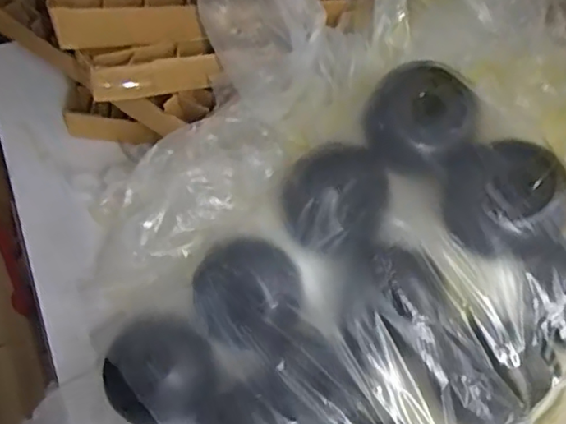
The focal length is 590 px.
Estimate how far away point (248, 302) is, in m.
0.623
